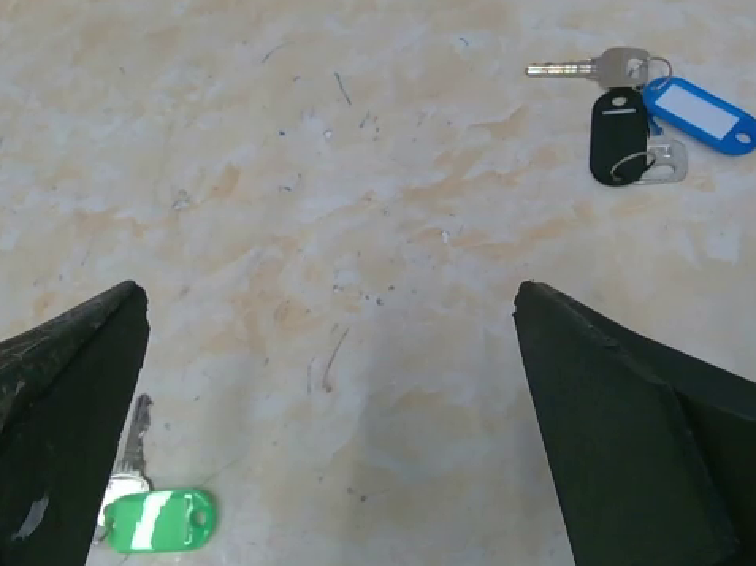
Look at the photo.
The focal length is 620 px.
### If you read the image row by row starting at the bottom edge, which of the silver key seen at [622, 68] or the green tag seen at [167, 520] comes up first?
the green tag

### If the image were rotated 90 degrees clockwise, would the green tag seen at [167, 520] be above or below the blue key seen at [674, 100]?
above

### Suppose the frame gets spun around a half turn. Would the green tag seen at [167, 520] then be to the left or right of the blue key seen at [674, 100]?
right

